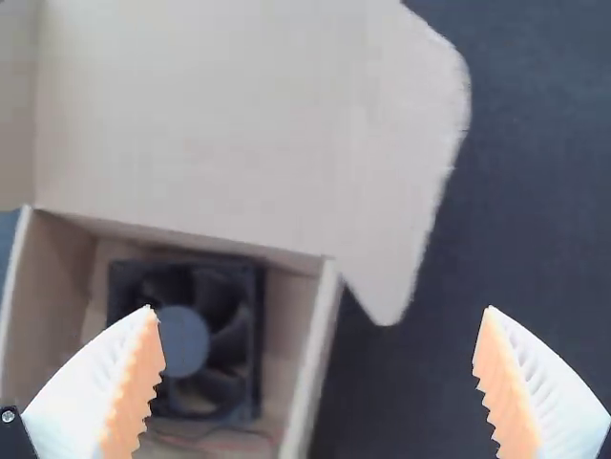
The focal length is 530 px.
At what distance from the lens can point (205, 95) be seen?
21.1 cm

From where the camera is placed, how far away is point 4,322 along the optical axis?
0.766 feet

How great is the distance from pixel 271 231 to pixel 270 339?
103 millimetres

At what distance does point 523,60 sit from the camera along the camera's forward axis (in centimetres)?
33.5

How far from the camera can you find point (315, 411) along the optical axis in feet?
0.983

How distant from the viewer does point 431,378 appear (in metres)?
0.301

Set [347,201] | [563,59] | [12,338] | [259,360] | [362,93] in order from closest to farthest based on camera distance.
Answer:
1. [362,93]
2. [347,201]
3. [12,338]
4. [259,360]
5. [563,59]

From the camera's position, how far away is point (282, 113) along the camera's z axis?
0.209m

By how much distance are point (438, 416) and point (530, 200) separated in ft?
0.490

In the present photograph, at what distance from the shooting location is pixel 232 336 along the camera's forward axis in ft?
0.953

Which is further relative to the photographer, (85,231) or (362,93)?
(85,231)

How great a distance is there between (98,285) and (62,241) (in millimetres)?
52

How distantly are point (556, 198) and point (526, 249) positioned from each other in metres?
0.042

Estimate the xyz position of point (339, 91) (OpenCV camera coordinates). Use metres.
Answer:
(0.010, -0.059, 0.201)

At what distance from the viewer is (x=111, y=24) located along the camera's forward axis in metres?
0.207

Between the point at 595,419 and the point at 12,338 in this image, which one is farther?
the point at 12,338

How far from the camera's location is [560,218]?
31.1 cm

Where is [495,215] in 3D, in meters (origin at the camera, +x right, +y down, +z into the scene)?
(0.115, -0.016, 0.316)

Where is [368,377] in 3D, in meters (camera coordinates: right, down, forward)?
(0.034, 0.081, 0.305)

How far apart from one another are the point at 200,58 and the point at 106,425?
16.0 cm

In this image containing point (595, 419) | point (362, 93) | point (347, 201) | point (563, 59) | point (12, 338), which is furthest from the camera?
point (563, 59)

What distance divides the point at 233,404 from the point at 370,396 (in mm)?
82

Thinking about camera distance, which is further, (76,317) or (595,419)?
(76,317)
